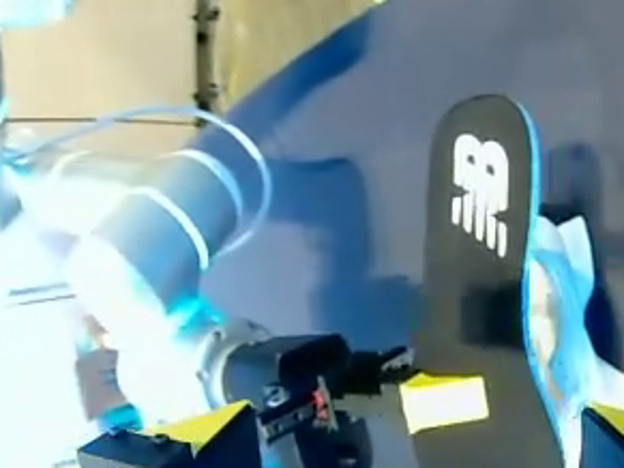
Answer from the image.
Q1. What distance is the insole at [481, 295] from the camera at? (in cm) Leave out the unit.
A1. 19.8

Q2. closer one? the spot at pixel [140, 144] / the spot at pixel [305, 351]
A2. spot at pixel [305, 351]

Q3. How far into the scene is the spot at pixel [447, 462], counting from the camera? (in cm) Leave out the unit.
A3. 21.7

Q4. Is the spot at pixel [234, 48] nearer than 300 cm to the camera or not? Return a boolean.
A4. True

Q5. Which of these is closer to the viewer: the spot at pixel [226, 151] or the spot at pixel [307, 462]?
A5. spot at pixel [307, 462]

